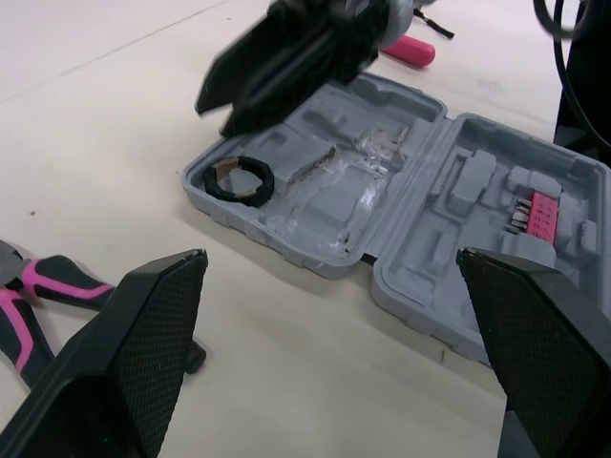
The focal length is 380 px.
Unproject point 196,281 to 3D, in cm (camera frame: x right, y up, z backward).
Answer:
(-2.6, -1.3, -9.4)

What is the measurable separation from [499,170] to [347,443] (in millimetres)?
219

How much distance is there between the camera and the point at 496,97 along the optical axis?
0.368 metres

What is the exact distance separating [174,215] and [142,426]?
0.180 metres

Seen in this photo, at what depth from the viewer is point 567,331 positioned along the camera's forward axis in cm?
6.1

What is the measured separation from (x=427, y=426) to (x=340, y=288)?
79 millimetres

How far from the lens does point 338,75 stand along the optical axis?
0.199 m

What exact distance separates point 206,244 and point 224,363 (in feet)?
0.236

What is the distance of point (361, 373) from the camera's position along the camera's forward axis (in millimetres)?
179

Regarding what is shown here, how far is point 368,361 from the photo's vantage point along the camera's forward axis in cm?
18.3

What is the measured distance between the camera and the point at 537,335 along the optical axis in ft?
0.223

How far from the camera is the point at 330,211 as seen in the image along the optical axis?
23.7cm

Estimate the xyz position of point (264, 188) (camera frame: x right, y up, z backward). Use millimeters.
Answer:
(-22, 26, -232)

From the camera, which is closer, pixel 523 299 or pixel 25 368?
pixel 523 299

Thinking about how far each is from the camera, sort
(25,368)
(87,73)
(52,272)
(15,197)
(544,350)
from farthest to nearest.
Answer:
(87,73)
(15,197)
(52,272)
(25,368)
(544,350)

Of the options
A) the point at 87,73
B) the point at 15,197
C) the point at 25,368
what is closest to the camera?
the point at 25,368

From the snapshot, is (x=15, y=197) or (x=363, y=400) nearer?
(x=363, y=400)

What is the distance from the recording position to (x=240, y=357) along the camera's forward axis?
7.08 inches

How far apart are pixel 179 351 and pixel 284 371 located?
0.344 feet

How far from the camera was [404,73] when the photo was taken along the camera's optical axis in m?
0.382

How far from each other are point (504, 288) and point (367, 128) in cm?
23.5

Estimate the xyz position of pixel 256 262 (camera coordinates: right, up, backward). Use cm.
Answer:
(-2.6, -1.9, -21.5)

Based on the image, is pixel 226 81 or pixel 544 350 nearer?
pixel 544 350
